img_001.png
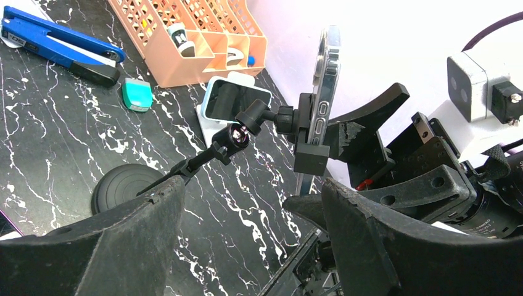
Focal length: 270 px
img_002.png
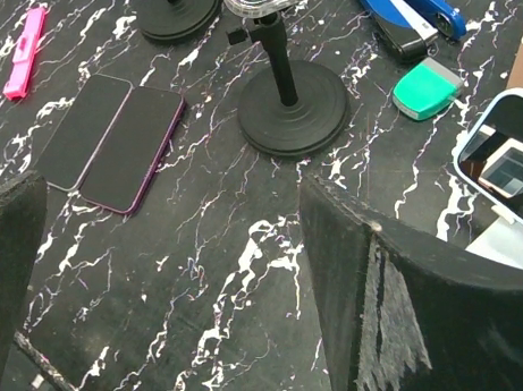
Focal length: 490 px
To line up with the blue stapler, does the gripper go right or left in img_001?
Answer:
left
